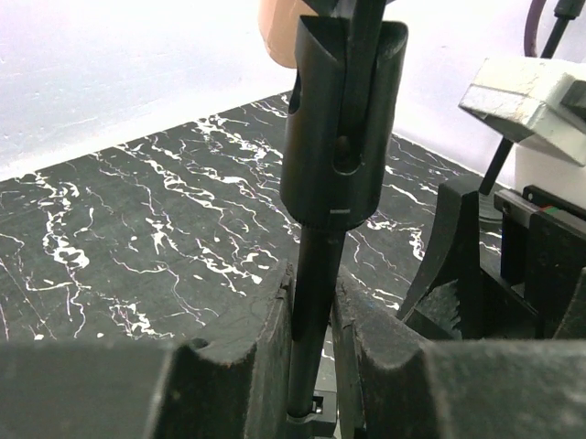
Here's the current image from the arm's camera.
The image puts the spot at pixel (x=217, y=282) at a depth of 41.3 centimeters.
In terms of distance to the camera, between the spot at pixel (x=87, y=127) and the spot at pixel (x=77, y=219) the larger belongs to the spot at pixel (x=87, y=127).
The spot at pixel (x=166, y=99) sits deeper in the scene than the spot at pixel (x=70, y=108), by 9.4 centimeters.
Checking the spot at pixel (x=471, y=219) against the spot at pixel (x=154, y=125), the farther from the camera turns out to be the spot at pixel (x=154, y=125).
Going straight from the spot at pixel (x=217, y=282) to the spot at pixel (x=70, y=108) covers 33.9 centimeters.
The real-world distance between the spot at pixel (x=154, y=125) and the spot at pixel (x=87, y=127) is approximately 9.8 centimeters.
